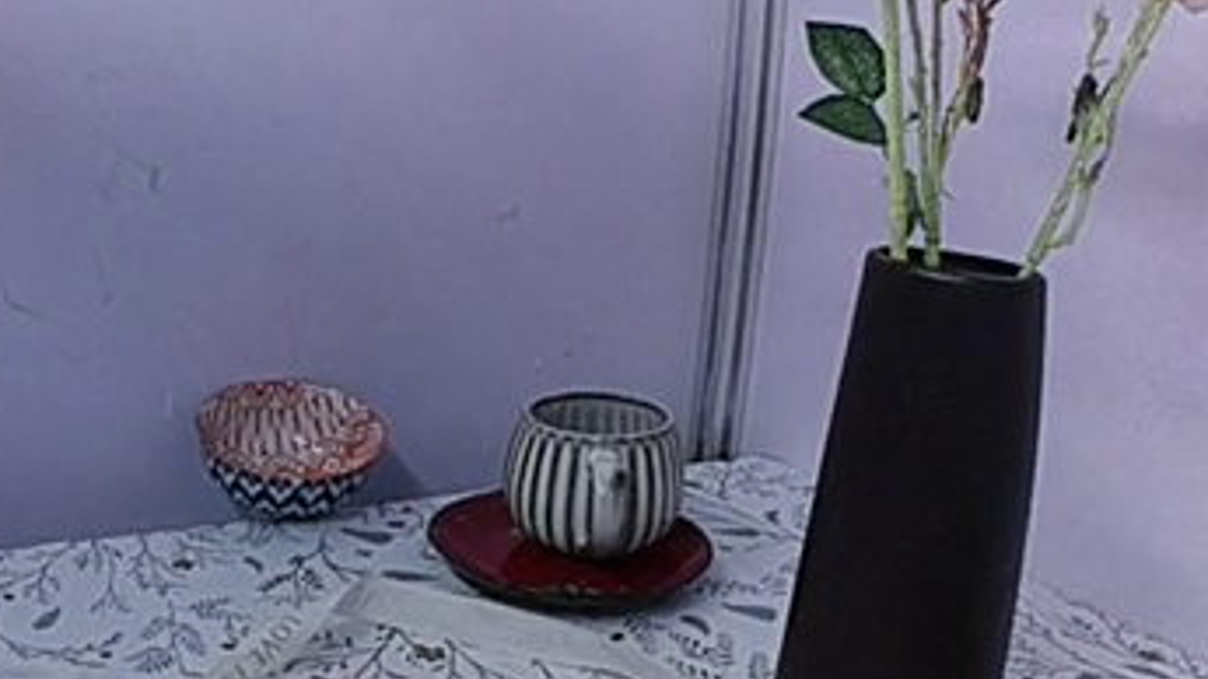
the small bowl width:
107 millimeters
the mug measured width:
95 millimeters
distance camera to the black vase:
424 millimeters
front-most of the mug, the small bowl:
The mug
